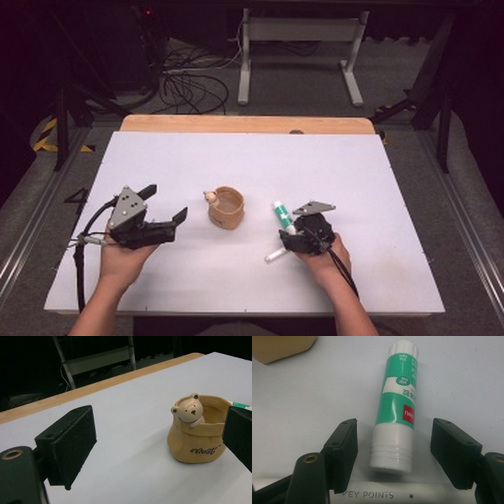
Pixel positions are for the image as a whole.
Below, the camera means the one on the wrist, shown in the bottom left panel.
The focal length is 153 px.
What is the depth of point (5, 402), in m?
1.535
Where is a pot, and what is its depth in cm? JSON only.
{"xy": [198, 437], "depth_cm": 18.8}
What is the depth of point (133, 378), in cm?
49.8
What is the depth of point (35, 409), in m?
0.387
